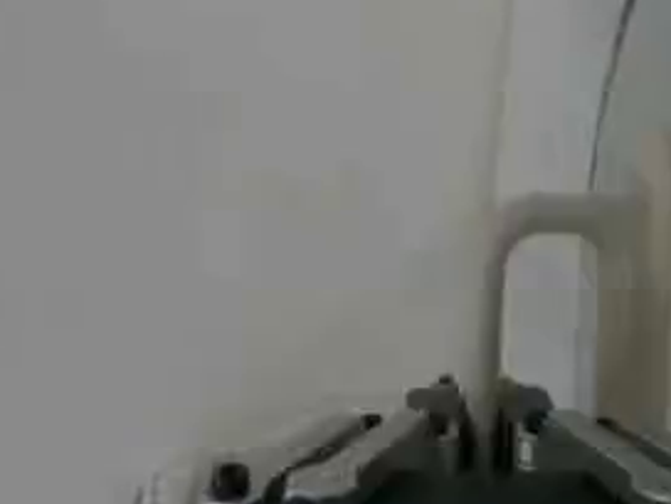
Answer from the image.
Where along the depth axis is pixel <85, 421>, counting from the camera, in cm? 57.7 cm
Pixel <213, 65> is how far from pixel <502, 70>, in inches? 7.2 in
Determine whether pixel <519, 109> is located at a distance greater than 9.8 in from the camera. yes
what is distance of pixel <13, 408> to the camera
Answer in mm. 573 mm
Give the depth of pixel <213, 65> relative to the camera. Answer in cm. 51.0 cm
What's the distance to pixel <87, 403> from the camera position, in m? 0.573 m
